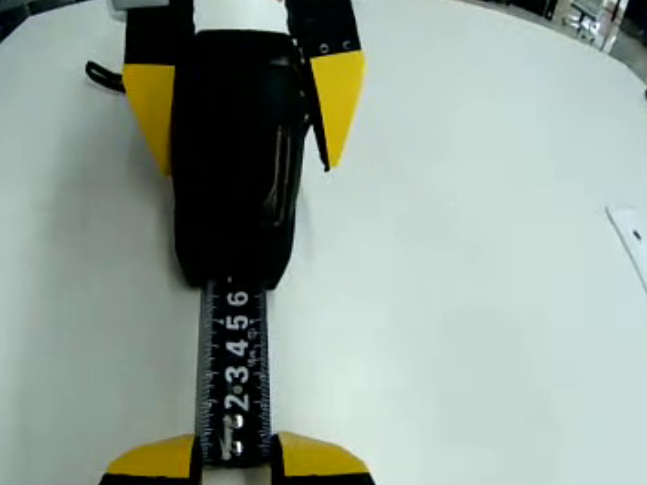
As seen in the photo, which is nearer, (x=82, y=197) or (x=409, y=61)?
(x=82, y=197)

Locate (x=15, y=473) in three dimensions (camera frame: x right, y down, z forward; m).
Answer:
(-0.109, 0.088, 0.090)

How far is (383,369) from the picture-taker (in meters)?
0.14

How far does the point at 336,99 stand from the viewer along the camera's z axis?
5.28 inches

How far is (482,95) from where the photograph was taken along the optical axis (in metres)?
0.30

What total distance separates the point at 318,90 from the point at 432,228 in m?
0.10

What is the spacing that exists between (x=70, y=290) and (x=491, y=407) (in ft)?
0.62

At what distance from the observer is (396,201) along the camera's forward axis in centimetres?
20.0

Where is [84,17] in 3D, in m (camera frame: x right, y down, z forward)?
(-0.274, -0.285, 0.347)

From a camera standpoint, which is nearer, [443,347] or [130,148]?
[443,347]

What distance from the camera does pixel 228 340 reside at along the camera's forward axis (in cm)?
12.6

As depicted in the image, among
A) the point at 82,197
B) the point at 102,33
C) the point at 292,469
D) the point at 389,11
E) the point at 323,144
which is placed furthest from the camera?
the point at 389,11

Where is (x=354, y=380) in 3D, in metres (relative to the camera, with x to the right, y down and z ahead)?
(0.013, 0.052, 0.140)

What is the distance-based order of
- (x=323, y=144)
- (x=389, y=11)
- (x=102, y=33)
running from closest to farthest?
(x=323, y=144)
(x=102, y=33)
(x=389, y=11)

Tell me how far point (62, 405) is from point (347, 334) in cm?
11.6

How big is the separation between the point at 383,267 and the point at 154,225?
0.356ft

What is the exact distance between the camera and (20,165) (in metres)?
0.18

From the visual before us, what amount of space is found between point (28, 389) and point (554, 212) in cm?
29.9

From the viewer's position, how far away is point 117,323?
0.448 ft

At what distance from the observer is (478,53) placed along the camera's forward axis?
14.32 inches

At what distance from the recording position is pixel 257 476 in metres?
0.11

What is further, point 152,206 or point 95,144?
point 95,144
